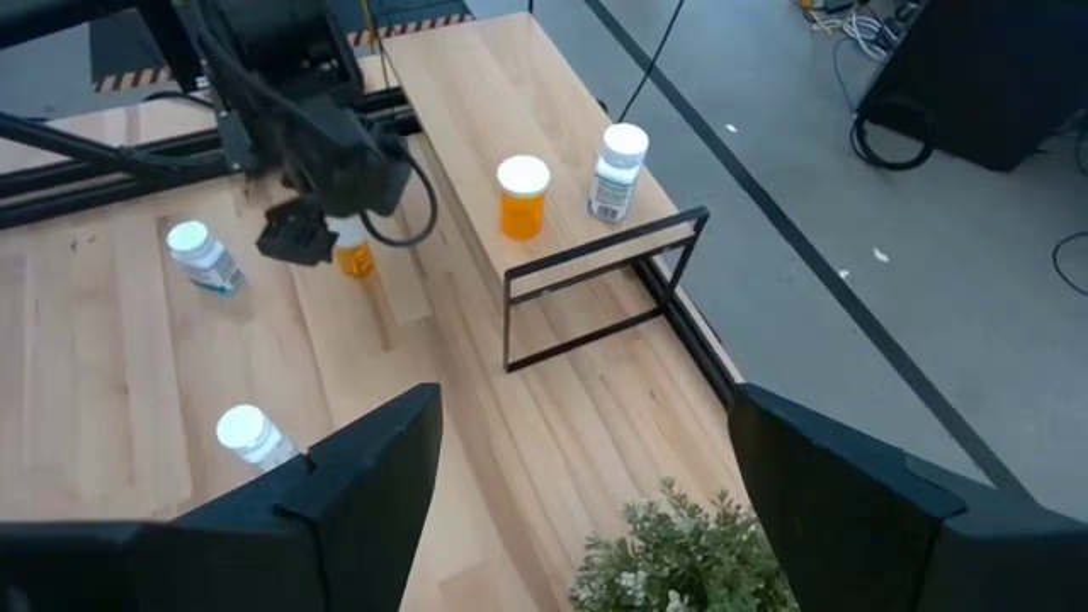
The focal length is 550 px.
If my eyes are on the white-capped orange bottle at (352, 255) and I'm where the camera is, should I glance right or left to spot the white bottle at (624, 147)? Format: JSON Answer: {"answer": "right"}
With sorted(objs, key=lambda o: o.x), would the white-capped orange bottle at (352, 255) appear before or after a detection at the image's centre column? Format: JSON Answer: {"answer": "before"}
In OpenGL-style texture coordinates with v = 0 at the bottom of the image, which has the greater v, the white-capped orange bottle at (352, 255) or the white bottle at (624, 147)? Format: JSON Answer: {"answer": "the white bottle"}
